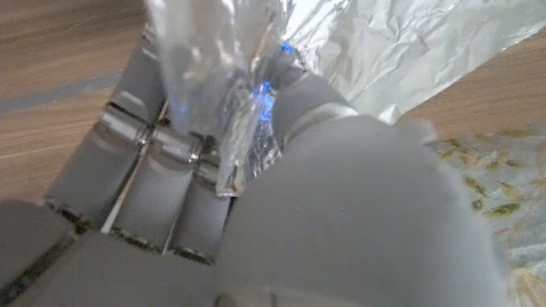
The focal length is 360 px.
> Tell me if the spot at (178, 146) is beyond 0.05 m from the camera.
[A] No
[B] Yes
[B]
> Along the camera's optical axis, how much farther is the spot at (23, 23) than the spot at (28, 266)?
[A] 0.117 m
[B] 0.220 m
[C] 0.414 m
[B]
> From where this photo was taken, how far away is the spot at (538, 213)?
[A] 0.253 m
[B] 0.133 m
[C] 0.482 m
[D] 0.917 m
[C]
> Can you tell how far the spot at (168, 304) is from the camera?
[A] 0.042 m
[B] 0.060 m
[B]
